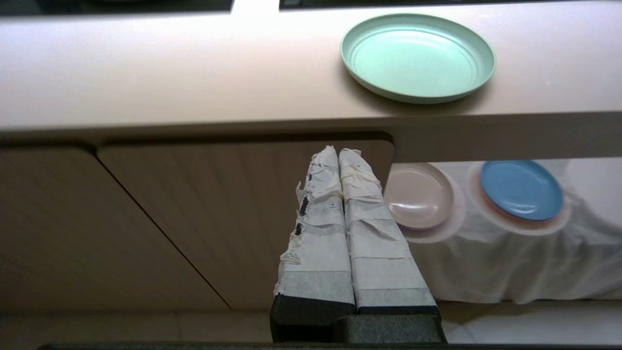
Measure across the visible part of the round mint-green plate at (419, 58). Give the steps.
Real size ≈ 19.2 cm
Opposite edges: (341, 55), (495, 62)
Apparent size = sqrt((495 - 341)^2 + (62 - 55)^2) = 154 px
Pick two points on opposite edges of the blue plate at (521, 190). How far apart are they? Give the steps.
Real size ≈ 19.5 cm
Opposite edges: (483, 190), (561, 190)
Apparent size = 561 - 483 = 78 px
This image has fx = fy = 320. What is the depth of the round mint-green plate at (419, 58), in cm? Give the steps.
Depth = focal length * real size / apparent size = 320 * 19.2 / 154 = 39.9 cm
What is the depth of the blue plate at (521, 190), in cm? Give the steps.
Depth = focal length * real size / apparent size = 320 * 19.5 / 78 = 80.0 cm
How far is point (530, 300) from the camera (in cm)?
85.5
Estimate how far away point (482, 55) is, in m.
0.415
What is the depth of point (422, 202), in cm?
77.9
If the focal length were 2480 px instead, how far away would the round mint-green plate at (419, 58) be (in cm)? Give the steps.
Depth = focal length * real size / apparent size = 2480 * 19.2 / 154 = 309.2 cm
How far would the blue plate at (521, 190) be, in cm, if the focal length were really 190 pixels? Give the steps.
Depth = focal length * real size / apparent size = 190 * 19.5 / 78 = 47.5 cm
